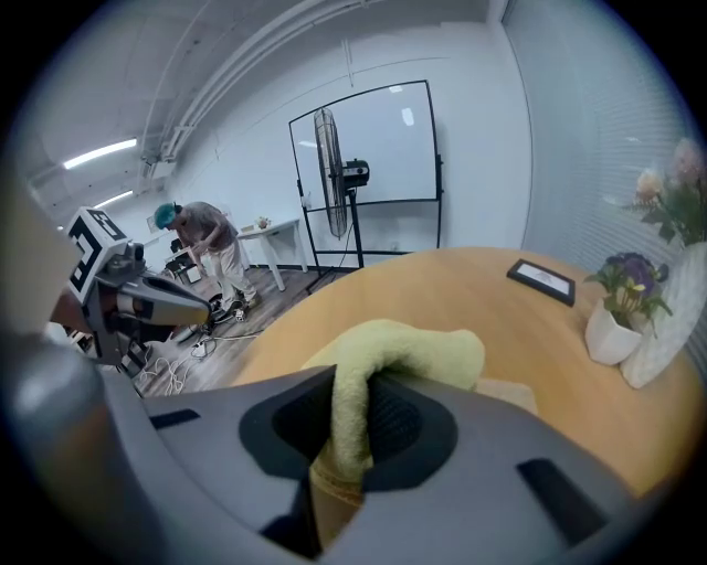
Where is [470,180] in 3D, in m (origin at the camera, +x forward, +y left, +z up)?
(1.019, -0.884, 0.813)

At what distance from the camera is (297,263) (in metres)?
2.296

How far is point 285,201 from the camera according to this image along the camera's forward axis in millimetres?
1867

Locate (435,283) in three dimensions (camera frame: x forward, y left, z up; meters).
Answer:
(0.308, -0.156, 0.003)

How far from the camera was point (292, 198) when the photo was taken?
1810 mm

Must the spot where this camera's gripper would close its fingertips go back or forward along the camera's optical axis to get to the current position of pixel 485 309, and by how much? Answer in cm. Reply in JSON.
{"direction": "forward", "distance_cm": 11.7}

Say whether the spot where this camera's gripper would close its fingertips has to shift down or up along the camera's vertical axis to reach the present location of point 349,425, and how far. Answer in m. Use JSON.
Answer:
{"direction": "down", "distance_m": 0.036}

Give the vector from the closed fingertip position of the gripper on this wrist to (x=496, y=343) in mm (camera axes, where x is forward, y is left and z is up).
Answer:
(64, -188, -23)

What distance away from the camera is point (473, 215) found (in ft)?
3.716

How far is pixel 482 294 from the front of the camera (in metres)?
0.256

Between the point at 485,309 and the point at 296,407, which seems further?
the point at 485,309

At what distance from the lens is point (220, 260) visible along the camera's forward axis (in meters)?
1.379

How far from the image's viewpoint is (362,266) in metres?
1.216

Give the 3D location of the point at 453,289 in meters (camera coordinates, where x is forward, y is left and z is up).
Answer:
(0.282, -0.179, -0.009)

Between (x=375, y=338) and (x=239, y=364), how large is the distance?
224mm

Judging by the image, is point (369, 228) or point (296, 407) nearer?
point (296, 407)

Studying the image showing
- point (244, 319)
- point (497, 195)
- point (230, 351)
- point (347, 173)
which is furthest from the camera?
point (244, 319)

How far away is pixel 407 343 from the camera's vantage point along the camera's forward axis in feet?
0.308

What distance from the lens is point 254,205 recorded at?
6.837 feet

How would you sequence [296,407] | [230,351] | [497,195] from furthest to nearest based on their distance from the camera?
[230,351] > [497,195] > [296,407]

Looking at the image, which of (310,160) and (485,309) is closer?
(485,309)

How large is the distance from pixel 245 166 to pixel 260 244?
120.4 centimetres

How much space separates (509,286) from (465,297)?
0.113 metres

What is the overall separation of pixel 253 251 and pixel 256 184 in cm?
111.8

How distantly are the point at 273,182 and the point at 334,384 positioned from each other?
7.910 ft

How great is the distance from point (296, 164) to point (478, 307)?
1.767 metres

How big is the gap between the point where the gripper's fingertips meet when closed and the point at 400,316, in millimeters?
159
